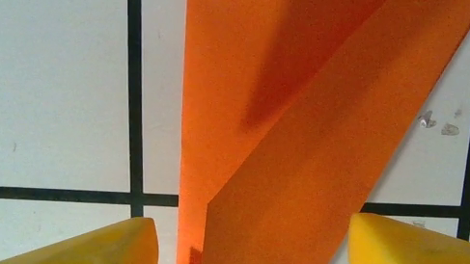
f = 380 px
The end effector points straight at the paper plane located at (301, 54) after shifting 1.4 cm to the right and 3.6 cm up.
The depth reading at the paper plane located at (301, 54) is 10.4 cm.
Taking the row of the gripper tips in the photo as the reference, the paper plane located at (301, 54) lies above it.
